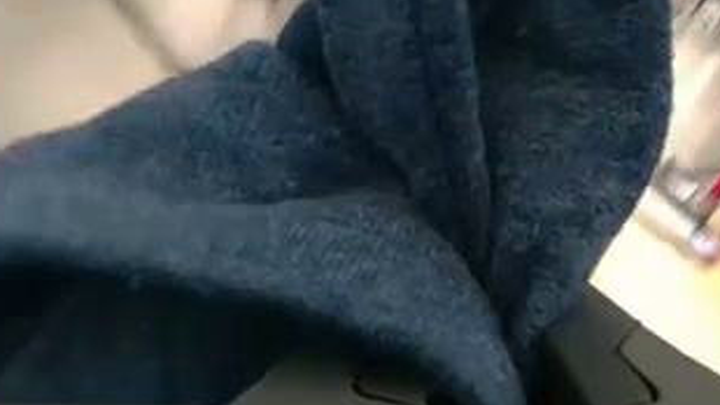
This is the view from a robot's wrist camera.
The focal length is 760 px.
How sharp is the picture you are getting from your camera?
It is soft and blurry, especially in the background.

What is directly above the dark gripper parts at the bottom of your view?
Dark blue fabric

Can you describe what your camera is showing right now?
A dark blue, folded piece of fabric fills most of the view, very close to the camera. Dark gripper parts show along the bottom edge, and behind the fabric is a blurry, pale beige background. At the right edge there is a small blurred item with some red on it.

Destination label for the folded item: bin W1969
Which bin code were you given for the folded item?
W1969

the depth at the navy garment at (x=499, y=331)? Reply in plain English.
By my estimate, the navy garment at (x=499, y=331) is 7.8 centimetres from the camera.

